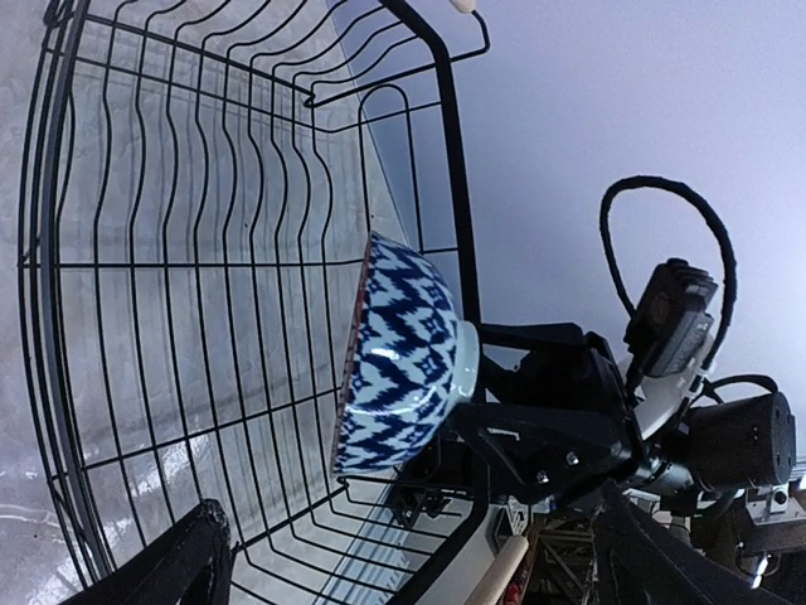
What is the distance between the bowl @ (403, 359) and the rack @ (189, 252), measured point to point (inches)?
8.7 inches
Longest visible extent of the bowl (inches)?
3.3 inches
Tell me the distance from the viewpoint to the rack. Report lengths in inches.
11.9 inches
